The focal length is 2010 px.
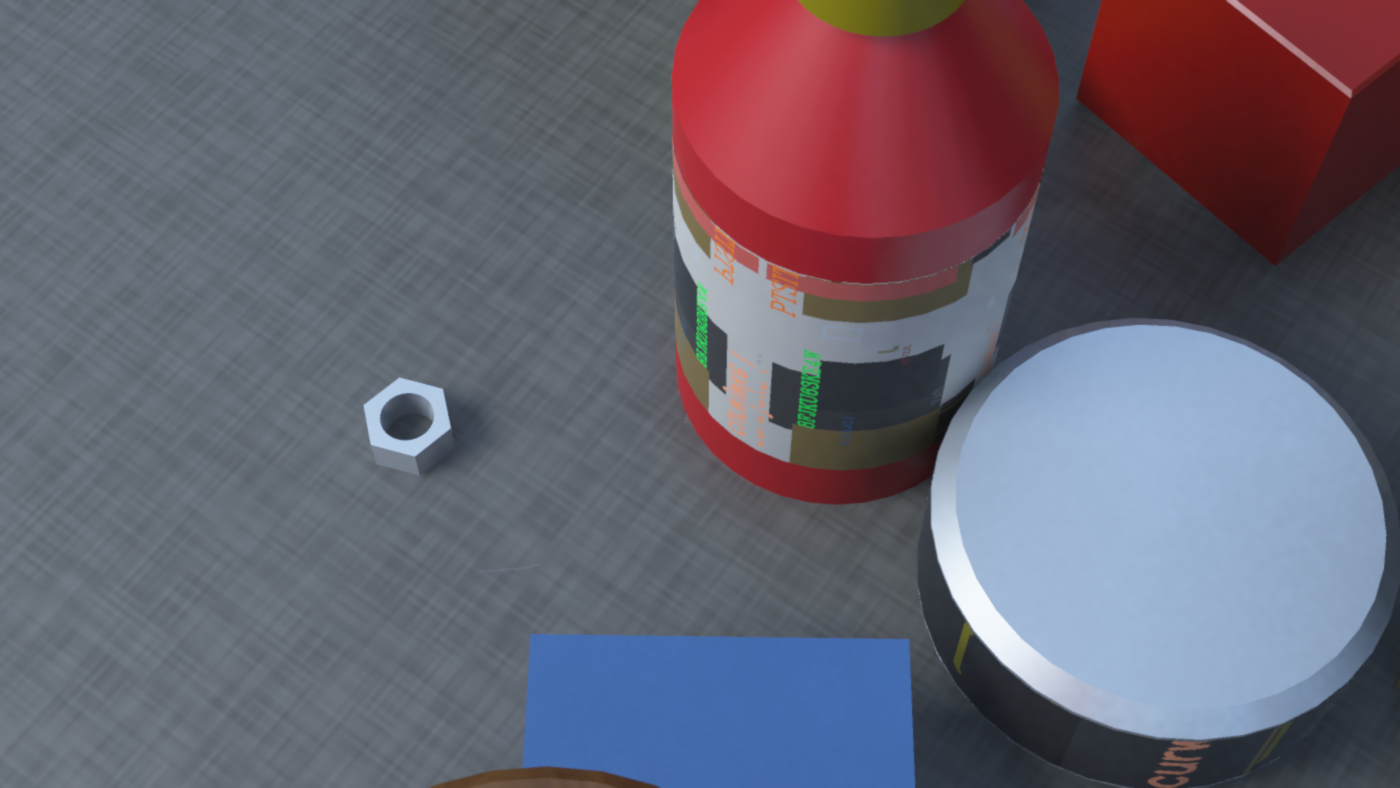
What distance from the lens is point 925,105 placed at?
31.2 centimetres

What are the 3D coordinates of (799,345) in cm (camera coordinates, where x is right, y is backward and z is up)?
(1.7, -35.1, 0.8)

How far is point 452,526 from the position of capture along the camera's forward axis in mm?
399

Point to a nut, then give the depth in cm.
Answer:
(398,406), 40.7 cm

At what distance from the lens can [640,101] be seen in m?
0.451

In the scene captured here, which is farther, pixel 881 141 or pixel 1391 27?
pixel 1391 27

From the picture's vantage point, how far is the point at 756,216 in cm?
32.5

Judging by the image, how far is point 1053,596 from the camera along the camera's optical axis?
0.353 metres

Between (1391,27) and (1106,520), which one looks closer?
(1106,520)

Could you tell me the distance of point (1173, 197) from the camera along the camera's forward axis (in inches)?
17.27

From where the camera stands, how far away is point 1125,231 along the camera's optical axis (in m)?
0.434

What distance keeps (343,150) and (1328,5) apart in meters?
0.209

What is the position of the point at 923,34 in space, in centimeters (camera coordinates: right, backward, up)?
(3.4, -30.7, 5.5)

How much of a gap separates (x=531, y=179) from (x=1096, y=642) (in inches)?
6.55

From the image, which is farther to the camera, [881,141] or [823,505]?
[823,505]

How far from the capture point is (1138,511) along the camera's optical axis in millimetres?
362

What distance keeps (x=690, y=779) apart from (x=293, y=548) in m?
0.103

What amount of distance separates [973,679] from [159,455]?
0.168m
